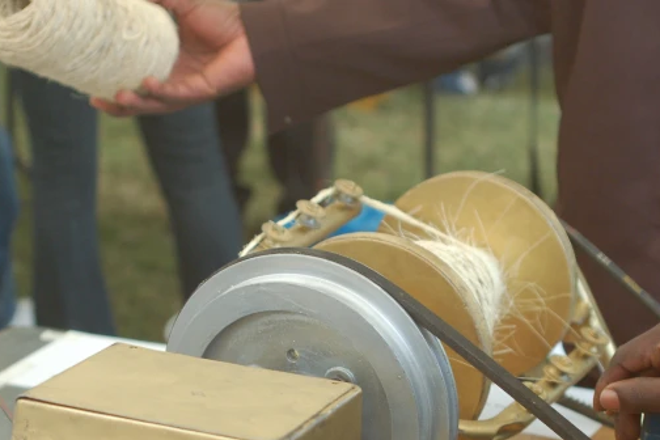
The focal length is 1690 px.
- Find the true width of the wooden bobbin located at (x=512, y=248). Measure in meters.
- about 0.175m
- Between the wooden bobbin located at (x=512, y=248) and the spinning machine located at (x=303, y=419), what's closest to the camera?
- the spinning machine
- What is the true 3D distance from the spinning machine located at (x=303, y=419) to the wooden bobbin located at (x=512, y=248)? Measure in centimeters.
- about 42.6cm
